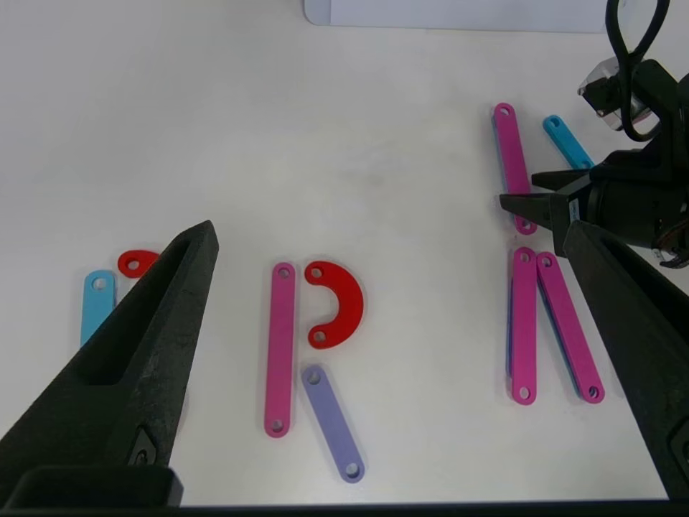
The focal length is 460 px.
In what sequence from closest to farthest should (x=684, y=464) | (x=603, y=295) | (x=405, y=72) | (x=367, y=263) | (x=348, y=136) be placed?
(x=684, y=464) < (x=603, y=295) < (x=367, y=263) < (x=348, y=136) < (x=405, y=72)

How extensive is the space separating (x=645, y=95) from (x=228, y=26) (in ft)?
1.160

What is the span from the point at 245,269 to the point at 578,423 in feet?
0.970

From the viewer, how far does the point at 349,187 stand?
1.318ft

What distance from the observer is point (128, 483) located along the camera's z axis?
6.2 cm

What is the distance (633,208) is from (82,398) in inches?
13.34

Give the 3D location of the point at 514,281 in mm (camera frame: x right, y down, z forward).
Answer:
(144, 19, 385)

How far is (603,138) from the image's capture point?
1.494ft

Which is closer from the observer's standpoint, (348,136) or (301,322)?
(301,322)

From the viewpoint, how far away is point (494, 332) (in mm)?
380

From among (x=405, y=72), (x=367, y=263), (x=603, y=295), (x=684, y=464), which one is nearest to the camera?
(x=684, y=464)

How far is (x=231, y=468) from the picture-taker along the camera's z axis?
1.071ft

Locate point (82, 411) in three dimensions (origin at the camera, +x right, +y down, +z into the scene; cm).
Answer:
(-4.0, 2.4, 7.2)

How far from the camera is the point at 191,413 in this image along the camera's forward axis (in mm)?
333

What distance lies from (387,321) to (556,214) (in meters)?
0.153

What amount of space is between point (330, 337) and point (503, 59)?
33.7 cm

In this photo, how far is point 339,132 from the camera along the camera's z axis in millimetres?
416

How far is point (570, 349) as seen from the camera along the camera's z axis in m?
0.375

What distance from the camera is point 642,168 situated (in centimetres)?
30.4

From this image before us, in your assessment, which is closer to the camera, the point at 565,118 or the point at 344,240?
the point at 344,240

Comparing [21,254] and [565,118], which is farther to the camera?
[565,118]

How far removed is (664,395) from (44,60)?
1.590 feet

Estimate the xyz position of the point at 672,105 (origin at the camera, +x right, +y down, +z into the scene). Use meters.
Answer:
(0.206, -0.096, 0.279)
